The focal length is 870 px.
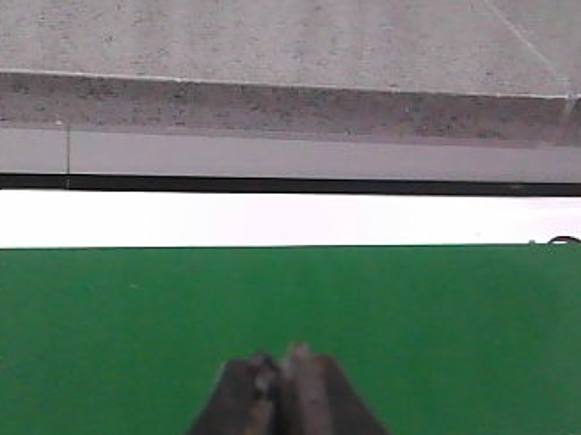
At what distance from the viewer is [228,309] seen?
448 millimetres

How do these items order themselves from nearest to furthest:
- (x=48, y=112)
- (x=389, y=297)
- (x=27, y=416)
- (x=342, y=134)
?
1. (x=27, y=416)
2. (x=389, y=297)
3. (x=48, y=112)
4. (x=342, y=134)

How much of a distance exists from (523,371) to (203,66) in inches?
12.65

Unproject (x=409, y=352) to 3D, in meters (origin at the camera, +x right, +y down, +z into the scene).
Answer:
(0.060, 0.068, 0.440)

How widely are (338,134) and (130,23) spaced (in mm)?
184

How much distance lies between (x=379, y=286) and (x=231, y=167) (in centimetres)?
22.1

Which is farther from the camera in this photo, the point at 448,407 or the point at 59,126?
the point at 59,126

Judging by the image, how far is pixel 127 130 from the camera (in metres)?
0.627

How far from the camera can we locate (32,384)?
388 mm

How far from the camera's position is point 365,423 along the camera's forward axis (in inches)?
3.83

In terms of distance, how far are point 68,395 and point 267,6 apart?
453 millimetres

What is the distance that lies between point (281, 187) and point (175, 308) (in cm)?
25.6

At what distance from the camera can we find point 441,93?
0.647 m

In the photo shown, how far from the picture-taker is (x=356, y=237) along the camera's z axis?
25.14 inches

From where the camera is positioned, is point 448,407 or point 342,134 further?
point 342,134

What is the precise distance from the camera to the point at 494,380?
0.430 metres

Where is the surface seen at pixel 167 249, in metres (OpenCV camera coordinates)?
(-0.068, 0.018, 0.482)

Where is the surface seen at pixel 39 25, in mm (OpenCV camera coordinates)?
(-187, -143, 647)

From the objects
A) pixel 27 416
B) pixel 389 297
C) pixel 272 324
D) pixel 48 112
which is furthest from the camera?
pixel 48 112

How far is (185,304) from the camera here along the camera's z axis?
17.62 inches

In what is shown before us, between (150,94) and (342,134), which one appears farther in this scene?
(342,134)

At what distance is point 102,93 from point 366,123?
0.195 metres

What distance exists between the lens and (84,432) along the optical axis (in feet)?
1.217
